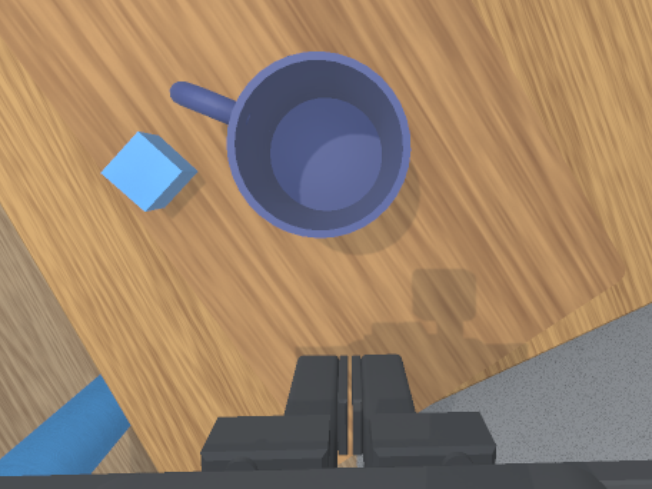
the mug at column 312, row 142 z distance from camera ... 278 millimetres
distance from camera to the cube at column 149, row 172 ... 258 millimetres
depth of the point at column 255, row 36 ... 274 millimetres
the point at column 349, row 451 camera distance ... 309 millimetres
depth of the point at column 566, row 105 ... 275 millimetres
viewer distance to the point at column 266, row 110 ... 227 millimetres
